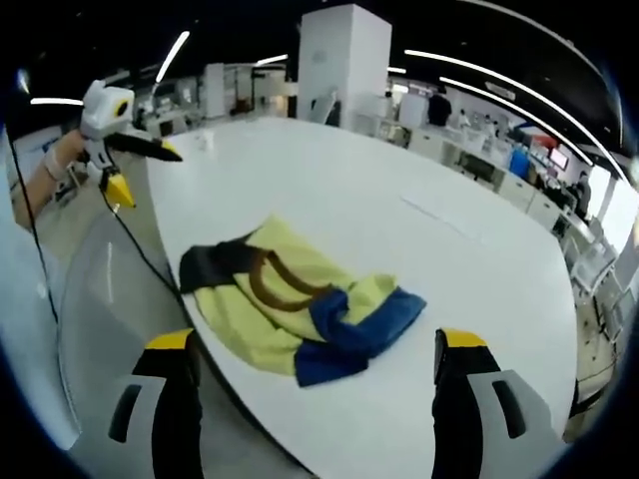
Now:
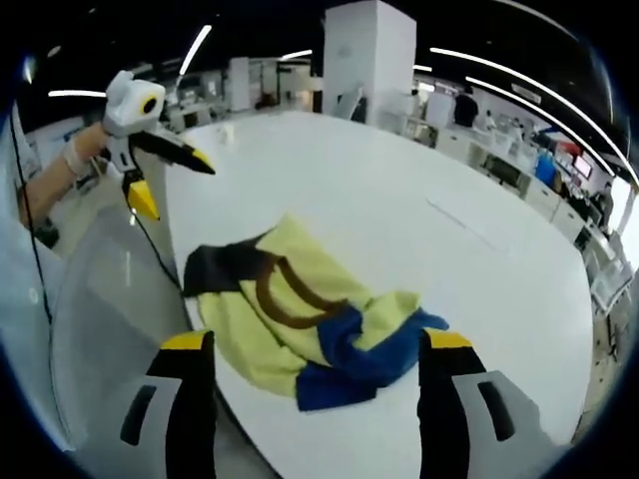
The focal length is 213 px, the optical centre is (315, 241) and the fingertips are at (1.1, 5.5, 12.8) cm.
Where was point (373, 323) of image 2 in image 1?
[358, 301]
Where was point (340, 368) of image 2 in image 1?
[334, 342]
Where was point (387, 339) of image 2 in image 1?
[371, 314]
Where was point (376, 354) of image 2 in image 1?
[364, 328]
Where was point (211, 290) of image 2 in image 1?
[206, 285]
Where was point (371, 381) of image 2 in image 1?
[363, 352]
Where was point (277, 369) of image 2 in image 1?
[275, 350]
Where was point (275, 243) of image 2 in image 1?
[263, 240]
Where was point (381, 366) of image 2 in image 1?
[370, 338]
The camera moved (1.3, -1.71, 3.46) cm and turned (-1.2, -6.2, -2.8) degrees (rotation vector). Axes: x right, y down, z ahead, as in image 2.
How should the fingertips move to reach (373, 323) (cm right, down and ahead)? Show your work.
In image 1: (358, 301)
Lens distortion: too large to triangulate
Estimated depth ≈ 21.6 cm
Right of the camera ≈ 6.4 cm
Down from the camera ≈ 9.1 cm
From the fingertips = (right, down, depth) − fingertips = (6.4, 9.1, 21.6) − (1.1, 5.5, 12.8) = (5.3, 3.6, 8.8) cm
Is that point where the fingertips would close? no
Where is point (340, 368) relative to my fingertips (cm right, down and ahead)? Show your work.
In image 1: (334, 342)
Lens distortion: too large to triangulate
Estimated depth ≈ 18.3 cm
Right of the camera ≈ 2.5 cm
Down from the camera ≈ 12.7 cm
From the fingertips = (right, down, depth) − fingertips = (2.5, 12.7, 18.3) − (1.1, 5.5, 12.8) = (1.4, 7.2, 5.5) cm
Is that point where the fingertips would close? no
